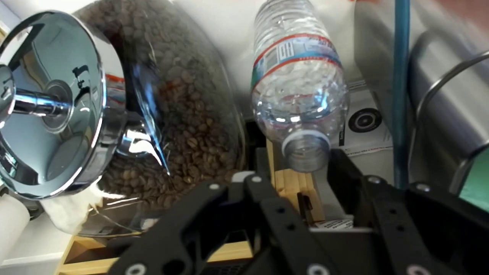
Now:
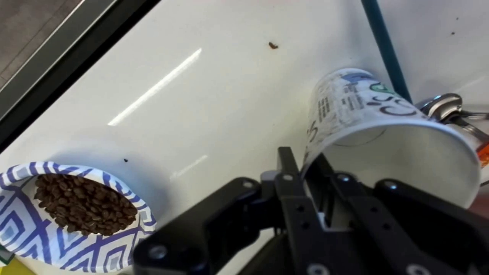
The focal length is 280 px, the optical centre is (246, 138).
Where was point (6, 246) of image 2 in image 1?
out of view
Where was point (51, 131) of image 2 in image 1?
out of view
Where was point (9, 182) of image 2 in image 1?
out of view
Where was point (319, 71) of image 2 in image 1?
out of view
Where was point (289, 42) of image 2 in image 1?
out of view
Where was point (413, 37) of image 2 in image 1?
out of view
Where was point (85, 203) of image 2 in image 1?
out of view
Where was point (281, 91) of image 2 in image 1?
out of view
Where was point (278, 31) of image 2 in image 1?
out of view
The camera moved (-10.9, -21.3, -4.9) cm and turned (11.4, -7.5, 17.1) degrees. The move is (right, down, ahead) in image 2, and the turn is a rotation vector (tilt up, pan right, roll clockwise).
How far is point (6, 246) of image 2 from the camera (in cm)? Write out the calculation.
Same point in image 1: out of view, so can't triangulate
Depth ≈ 27.4 cm
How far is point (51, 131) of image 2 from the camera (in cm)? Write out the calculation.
Same point in image 1: out of view, so can't triangulate
Depth ≈ 25.1 cm
